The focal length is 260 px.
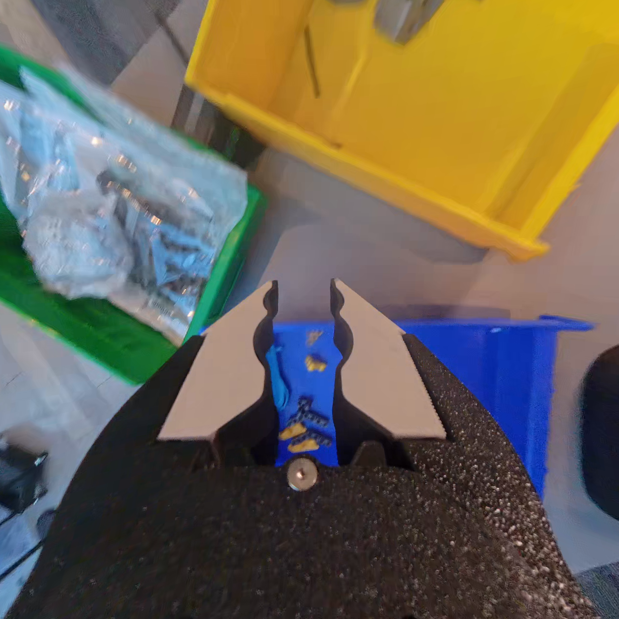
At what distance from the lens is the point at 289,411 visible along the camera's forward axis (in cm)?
32.3

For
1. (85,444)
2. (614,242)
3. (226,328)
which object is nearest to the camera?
(226,328)

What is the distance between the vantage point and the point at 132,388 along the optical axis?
120.7 cm

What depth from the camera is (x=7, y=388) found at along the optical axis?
135.3cm

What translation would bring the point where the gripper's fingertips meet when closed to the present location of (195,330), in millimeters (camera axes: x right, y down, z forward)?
(-122, 37, 125)

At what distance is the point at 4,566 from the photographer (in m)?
1.396

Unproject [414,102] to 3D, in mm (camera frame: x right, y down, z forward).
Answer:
(102, -201, 252)

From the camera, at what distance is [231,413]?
6.7 centimetres

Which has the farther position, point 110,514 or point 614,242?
point 614,242

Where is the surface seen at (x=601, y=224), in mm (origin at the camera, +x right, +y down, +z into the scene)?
(269, -78, 239)

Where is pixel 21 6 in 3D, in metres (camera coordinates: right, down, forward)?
(-1.168, -1.230, 1.054)

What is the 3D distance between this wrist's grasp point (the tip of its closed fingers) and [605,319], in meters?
0.300

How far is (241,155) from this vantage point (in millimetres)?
288

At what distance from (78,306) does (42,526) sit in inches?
78.09

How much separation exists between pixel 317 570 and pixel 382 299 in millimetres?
263

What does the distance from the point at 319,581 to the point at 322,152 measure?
21.1 cm

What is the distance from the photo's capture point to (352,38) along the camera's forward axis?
253 mm

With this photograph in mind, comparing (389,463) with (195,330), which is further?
(195,330)

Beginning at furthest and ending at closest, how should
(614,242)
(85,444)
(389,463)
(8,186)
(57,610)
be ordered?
1. (85,444)
2. (8,186)
3. (614,242)
4. (389,463)
5. (57,610)

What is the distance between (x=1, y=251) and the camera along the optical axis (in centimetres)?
31.3

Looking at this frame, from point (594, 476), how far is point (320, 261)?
1.153 feet

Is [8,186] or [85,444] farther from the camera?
[85,444]

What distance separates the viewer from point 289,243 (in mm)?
297

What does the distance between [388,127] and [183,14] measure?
0.848ft

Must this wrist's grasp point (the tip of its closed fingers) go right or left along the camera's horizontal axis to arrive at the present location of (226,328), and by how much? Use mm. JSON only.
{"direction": "left", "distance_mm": 31}

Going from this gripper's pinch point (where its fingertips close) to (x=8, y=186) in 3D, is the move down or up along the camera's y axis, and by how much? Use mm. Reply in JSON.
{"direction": "up", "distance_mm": 121}
